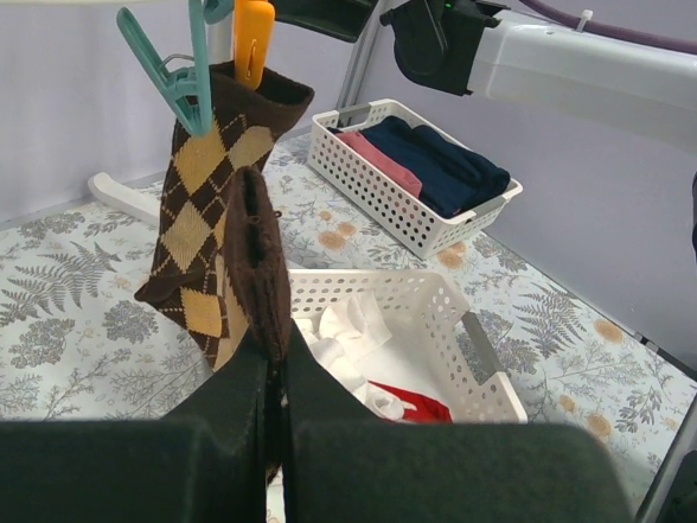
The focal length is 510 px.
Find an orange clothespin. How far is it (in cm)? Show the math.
Position in the image: (251, 6)
Edges: (234, 32), (272, 32)
Apparent span = 272 - 234 = 38 px
True span: about 1.8 cm
Distance = focal length * true span / apparent span = 510 * 1.8 / 38 = 24.2 cm
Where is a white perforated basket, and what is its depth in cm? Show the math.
Position in the image: (423, 305)
Edges: (390, 382), (442, 276)
Apparent span = sqrt((442 - 390)^2 + (382 - 276)^2) = 118 px
True span: about 13.8 cm
Distance = focal length * true span / apparent span = 510 * 13.8 / 118 = 59.6 cm
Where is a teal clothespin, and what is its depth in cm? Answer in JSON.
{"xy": [183, 83], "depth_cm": 23.5}
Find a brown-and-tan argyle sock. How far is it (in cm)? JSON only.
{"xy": [255, 115], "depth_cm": 26.3}
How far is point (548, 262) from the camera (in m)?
0.830
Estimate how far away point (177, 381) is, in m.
0.530
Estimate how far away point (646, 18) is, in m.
0.643
